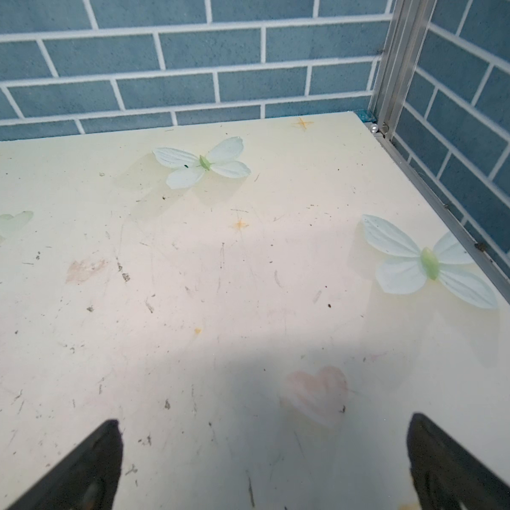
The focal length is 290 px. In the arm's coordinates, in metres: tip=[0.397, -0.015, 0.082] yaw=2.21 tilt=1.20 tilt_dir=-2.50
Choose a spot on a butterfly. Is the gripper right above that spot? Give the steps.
Butterfly: pixel (412, 264)
Where the gripper would land: (258, 469)
Offset right in the picture ~ 0.126 m
Offset up in the picture ~ 0.128 m
Picture right, in the arm's axes = (cos(yaw), sin(yaw)) = (cos(2.21), sin(2.21)) = (-0.597, 0.803)
Picture up, in the arm's axes = (-sin(yaw), cos(yaw)) = (-0.803, -0.597)
Move = offset right * picture right + offset up * picture up = 0.126 * (-0.597, 0.803) + 0.128 * (-0.803, -0.597) = (-0.178, 0.025) m
New position = tip + move = (0.397, -0.015) + (-0.178, 0.025) = (0.219, 0.010) m
Length of the move = sqrt((-0.178)**2 + 0.025**2) = 0.180 m
Lined up (within 0.02 m)? 0.180 >= 0.02, so no
